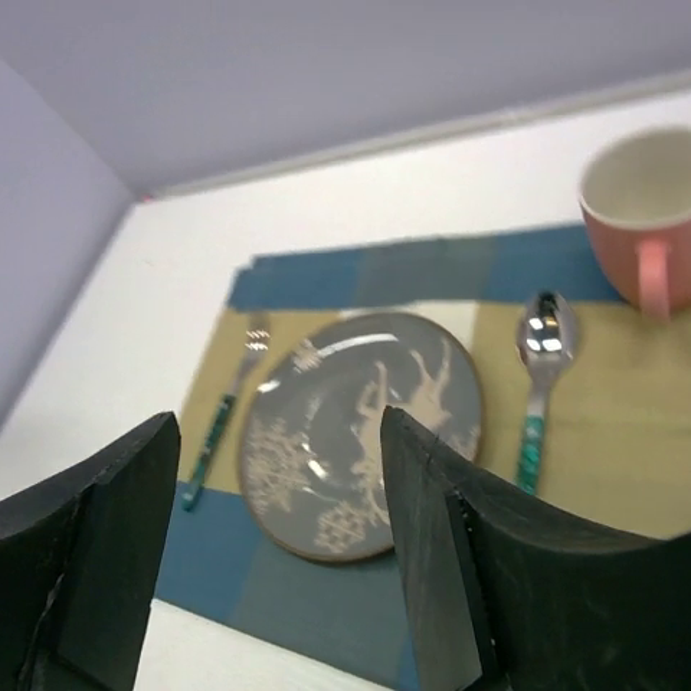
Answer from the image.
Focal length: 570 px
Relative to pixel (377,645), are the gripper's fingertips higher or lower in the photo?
Higher

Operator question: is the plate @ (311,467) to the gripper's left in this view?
No

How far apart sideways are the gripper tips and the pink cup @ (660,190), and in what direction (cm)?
23.1 cm right

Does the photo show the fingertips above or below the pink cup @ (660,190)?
Below

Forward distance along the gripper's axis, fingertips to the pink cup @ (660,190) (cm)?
21.9 cm

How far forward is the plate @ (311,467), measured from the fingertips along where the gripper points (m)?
0.144 m

